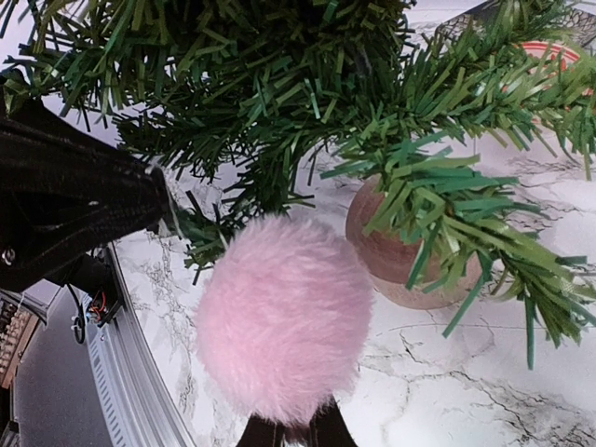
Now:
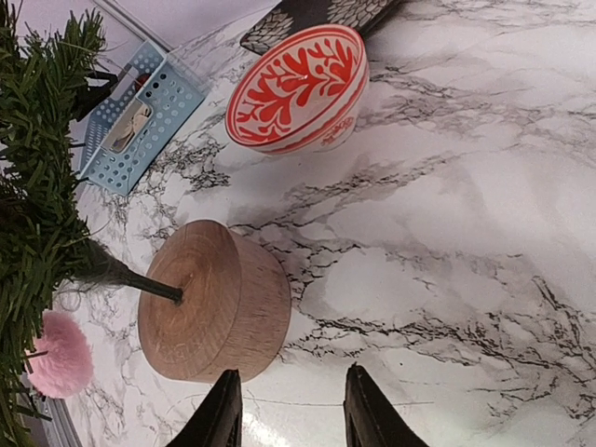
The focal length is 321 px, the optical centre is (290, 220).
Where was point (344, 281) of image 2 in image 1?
[569, 232]
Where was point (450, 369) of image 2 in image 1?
out of view
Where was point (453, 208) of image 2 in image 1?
out of view
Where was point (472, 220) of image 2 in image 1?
out of view
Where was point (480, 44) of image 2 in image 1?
out of view
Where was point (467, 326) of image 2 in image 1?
out of view
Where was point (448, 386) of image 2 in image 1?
out of view
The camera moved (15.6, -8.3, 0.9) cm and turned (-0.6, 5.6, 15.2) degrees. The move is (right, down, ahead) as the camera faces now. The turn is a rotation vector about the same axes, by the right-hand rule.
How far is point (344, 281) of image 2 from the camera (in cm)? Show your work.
In image 1: (569, 232)
Lens distortion: too large to triangulate
Depth ≈ 18.9 cm
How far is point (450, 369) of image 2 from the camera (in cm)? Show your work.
In image 1: out of view, so can't triangulate
Depth ≈ 13.4 cm
